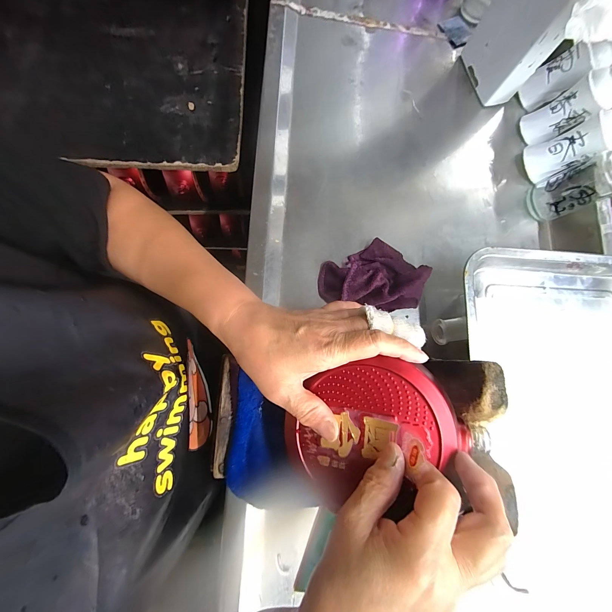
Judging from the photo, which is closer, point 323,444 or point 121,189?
point 323,444

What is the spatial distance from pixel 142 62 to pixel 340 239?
451 millimetres

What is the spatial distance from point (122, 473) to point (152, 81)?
0.55 metres

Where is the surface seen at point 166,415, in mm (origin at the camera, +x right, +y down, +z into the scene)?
(-117, 92, 231)

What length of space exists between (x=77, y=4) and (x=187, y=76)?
0.805 ft

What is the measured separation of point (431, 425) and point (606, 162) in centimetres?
42.2

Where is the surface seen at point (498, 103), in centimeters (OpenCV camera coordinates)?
(31.1, -32.7, 44.5)

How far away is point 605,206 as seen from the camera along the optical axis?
37.7cm

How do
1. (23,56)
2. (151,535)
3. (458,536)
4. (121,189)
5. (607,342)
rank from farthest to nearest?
(23,56)
(607,342)
(121,189)
(151,535)
(458,536)

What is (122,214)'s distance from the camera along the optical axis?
10.09 inches

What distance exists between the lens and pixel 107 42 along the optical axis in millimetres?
450

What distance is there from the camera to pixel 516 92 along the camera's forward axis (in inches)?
17.66

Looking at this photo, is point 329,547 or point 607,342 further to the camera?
point 607,342

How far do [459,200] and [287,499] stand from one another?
644 mm

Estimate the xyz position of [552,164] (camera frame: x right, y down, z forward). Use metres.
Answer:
(0.358, -0.205, 0.399)

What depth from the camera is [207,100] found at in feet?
1.45

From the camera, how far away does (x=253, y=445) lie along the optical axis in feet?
0.87

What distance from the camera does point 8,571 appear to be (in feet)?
0.44

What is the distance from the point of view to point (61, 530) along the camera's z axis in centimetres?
15.7

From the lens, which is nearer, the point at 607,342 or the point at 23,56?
the point at 607,342

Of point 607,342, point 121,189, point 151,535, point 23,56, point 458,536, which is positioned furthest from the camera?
point 23,56

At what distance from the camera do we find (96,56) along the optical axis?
45.1cm

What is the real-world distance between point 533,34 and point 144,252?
1.779ft
